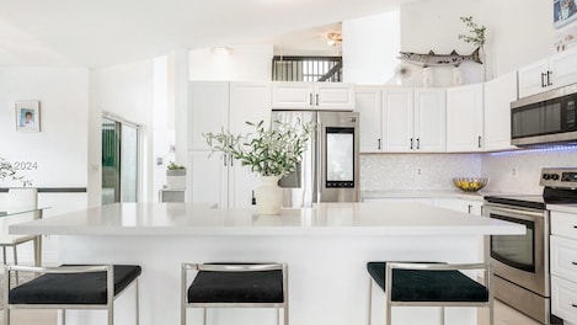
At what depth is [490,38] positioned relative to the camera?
478cm

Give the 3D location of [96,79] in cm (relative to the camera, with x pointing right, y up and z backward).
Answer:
(-252, 109, -511)

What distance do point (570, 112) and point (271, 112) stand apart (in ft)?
8.91

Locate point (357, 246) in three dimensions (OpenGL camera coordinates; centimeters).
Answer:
(35, -43, -206)

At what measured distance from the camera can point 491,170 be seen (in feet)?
15.3

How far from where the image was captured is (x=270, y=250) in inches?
80.3

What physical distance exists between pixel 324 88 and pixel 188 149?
1.67m

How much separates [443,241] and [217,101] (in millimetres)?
3064

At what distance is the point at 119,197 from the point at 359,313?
205 inches

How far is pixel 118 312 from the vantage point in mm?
1991

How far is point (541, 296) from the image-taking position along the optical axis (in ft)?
10.1

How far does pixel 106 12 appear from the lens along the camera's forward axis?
3368mm

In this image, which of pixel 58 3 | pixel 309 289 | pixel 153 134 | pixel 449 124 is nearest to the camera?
pixel 309 289

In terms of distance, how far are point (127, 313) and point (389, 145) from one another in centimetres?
347

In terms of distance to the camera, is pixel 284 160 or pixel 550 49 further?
pixel 550 49

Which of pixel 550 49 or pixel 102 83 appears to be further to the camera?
pixel 102 83

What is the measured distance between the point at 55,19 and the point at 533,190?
15.4 feet

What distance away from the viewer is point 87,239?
200cm

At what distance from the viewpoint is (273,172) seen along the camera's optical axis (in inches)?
83.4

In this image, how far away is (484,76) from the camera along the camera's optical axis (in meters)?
4.85

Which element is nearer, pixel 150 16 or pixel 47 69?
pixel 150 16

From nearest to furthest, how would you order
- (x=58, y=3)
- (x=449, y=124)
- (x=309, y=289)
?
(x=309, y=289)
(x=58, y=3)
(x=449, y=124)

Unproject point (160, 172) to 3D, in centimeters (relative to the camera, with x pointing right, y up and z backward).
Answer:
(-259, -21, -789)
